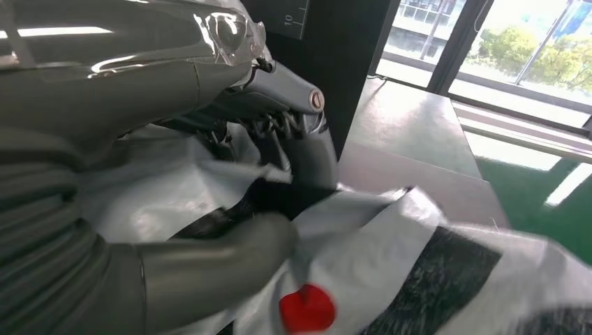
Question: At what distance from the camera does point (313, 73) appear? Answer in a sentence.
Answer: Point (313, 73) sits about 244 mm away.

